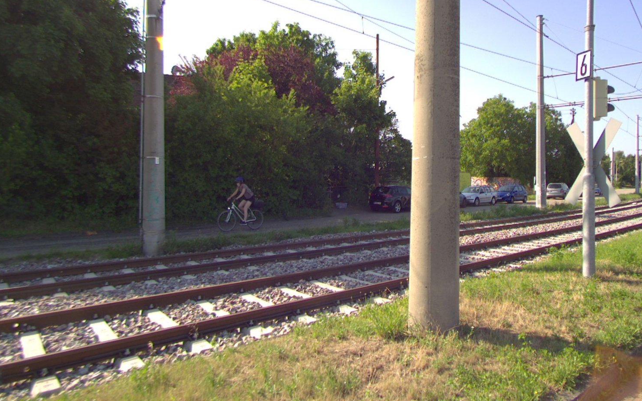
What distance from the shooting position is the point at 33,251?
10.7 meters

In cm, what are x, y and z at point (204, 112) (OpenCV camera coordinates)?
(-461, -341, 1724)

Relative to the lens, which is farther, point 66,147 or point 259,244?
point 66,147

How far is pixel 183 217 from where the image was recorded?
17327 mm

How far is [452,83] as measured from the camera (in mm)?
3769

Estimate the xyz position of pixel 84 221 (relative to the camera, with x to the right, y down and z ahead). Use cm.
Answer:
(-804, 67, 1517)

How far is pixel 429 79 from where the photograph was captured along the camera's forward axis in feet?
12.4

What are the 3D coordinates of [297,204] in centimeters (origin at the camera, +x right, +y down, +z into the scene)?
(-115, 19, 2168)

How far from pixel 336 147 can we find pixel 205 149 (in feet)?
25.3

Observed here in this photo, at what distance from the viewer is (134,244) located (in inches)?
405

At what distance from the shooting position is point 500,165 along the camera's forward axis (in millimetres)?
61437

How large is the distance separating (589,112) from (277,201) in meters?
15.3

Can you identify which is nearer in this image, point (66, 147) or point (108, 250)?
point (108, 250)

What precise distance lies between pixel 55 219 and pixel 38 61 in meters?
4.95

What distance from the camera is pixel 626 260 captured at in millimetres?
7136

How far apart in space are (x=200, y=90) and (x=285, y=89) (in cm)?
695

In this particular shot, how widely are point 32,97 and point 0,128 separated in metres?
2.89

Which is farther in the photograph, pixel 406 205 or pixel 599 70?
pixel 406 205

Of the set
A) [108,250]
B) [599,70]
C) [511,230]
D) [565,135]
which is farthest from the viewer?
[565,135]

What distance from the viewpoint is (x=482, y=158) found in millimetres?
63930

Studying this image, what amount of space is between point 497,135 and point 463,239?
157 feet

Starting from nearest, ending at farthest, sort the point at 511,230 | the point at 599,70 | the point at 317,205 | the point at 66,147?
the point at 599,70
the point at 511,230
the point at 66,147
the point at 317,205

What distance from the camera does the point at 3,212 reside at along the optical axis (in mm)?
13756
